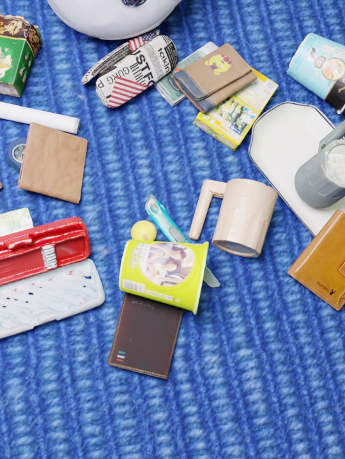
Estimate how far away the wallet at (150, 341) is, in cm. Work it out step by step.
Edge pixels: (155, 301), (136, 372)
Actual size ≈ 11.4 cm
Apparent size = √((155 − 136)² + (372 − 301)²) = 73 px
Focal length ≈ 590 px
Depth = focal length × actual size ÷ apparent size = 590 × 11.4 ÷ 73 = 92.1 cm
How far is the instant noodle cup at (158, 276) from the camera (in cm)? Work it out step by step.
Edge pixels: (119, 276), (203, 276)
Actual size ≈ 12.7 cm
Apparent size = 203 − 119 = 84 px
Depth = focal length × actual size ÷ apparent size = 590 × 12.7 ÷ 84 = 89.2 cm
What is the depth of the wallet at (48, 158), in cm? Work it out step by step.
Edge pixels: (60, 130), (46, 195)
Actual size ≈ 10.6 cm
Apparent size = √((60 − 46)² + (195 − 130)²) = 66 px
Depth = focal length × actual size ÷ apparent size = 590 × 10.6 ÷ 66 = 94.8 cm
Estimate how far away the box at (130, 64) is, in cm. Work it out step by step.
Edge pixels: (96, 93), (173, 42)
Actual size ≈ 15.5 cm
Apparent size = √((173 − 96)² + (93 − 42)²) = 92 px
Depth = focal length × actual size ÷ apparent size = 590 × 15.5 ÷ 92 = 99.4 cm
